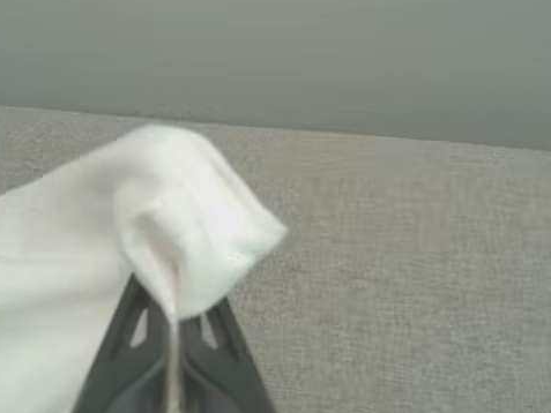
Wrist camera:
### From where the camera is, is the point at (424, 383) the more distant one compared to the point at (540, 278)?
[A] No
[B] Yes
A

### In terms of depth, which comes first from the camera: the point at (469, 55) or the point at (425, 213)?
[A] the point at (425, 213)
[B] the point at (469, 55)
A

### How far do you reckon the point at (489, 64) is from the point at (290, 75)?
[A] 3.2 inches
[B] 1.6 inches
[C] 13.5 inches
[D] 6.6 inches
D

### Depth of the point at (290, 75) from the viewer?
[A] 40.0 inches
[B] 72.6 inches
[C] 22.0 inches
C

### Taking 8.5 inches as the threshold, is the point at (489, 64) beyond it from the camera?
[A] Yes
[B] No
A

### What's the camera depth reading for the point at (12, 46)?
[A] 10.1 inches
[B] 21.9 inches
B

